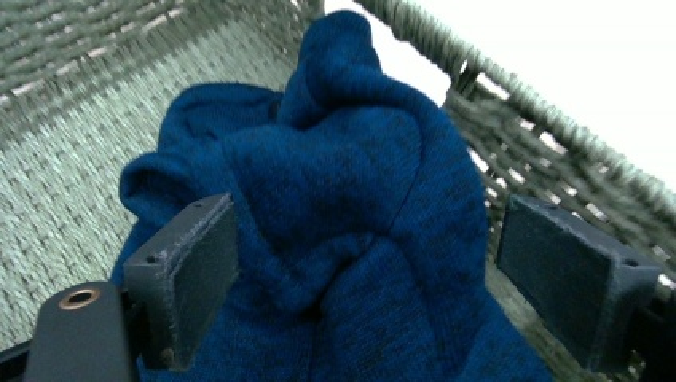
[request] From this vantage point, how far off is the spot at column 340, row 293? Roughly is fine.
[reply] It's roughly 136 mm from the lens.
[request] Give me the direct distance from the spot at column 109, row 54 to the spot at column 198, row 268. Roughly is fine.
[reply] It comes to 262 mm.
[request] How far is the bunched blue cloth @ column 351, row 207 from where the picture was taken? Roughly is fine.
[reply] 130 mm from the camera.
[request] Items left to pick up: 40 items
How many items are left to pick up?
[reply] 40 items
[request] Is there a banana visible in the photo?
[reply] No, there isn't.
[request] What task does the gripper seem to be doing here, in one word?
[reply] Grasping
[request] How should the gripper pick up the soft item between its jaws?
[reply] Pinch a raised fold and lift.
